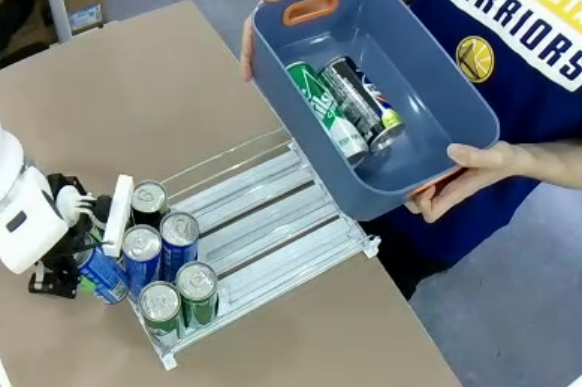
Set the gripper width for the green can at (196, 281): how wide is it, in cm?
4.6
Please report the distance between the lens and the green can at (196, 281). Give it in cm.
65.8
